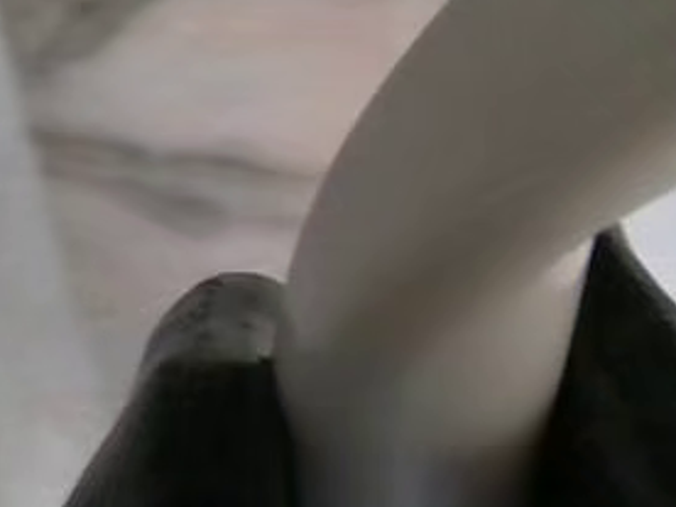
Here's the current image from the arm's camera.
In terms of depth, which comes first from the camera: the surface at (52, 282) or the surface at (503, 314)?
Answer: The surface at (503, 314).
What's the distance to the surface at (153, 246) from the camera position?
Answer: ~67.0 cm.
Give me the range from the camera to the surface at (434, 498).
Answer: ~7.2 cm.
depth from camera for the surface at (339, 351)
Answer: ~6.5 cm.
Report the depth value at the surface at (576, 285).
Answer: ~6.9 cm.
